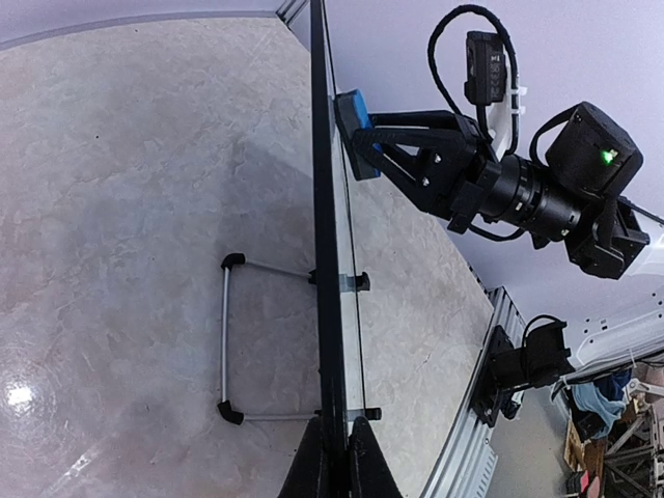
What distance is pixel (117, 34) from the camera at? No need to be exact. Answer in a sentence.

Along the camera's viewing axis, pixel (117, 34) is 14 inches out.

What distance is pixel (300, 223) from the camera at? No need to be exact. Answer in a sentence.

Along the camera's viewing axis, pixel (300, 223) is 17 inches out.

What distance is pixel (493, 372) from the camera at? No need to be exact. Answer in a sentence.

Along the camera's viewing axis, pixel (493, 372) is 21 inches out.

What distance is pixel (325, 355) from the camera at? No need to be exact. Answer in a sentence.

Along the camera's viewing axis, pixel (325, 355) is 3 inches out.

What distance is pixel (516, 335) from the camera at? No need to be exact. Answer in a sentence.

Along the camera's viewing axis, pixel (516, 335) is 27 inches out.

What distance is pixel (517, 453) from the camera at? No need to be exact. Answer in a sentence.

Along the camera's viewing axis, pixel (517, 453) is 21 inches out.

